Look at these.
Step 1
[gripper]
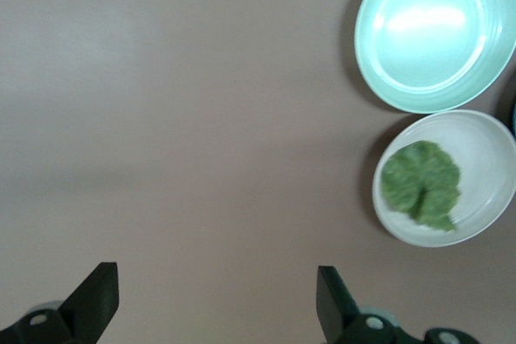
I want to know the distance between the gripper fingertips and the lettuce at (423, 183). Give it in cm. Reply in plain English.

From the end effector fingertips to the lettuce at (423, 183) it is 40.3 cm.

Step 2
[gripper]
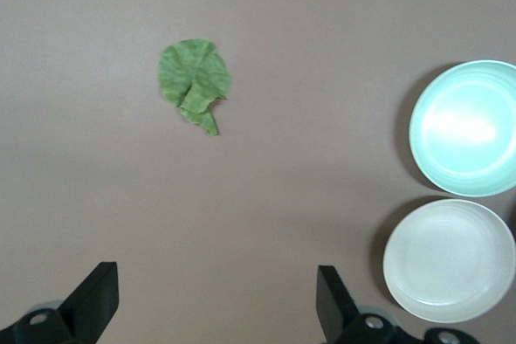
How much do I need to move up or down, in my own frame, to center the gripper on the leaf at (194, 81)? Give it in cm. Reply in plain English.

Aligning the fingers with the leaf at (194, 81), as seen in the wrist camera, takes a vertical move of 14.0 cm up.

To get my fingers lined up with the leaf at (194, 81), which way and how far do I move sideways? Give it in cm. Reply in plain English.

The TCP must translate sideways to align with the leaf at (194, 81), by 5.8 cm to the left.

